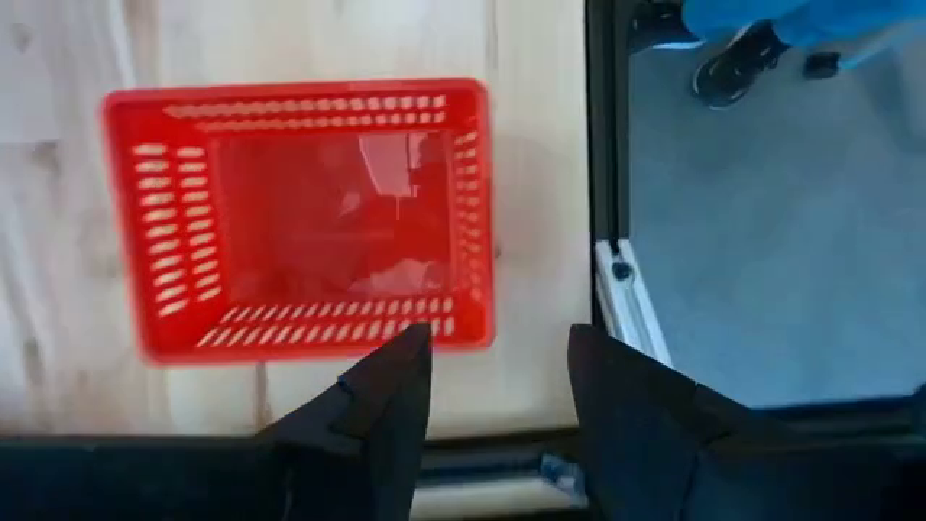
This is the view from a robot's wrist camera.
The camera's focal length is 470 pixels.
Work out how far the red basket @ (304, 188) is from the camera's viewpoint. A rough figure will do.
25 centimetres
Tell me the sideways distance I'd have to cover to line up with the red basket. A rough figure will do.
10 centimetres to the left
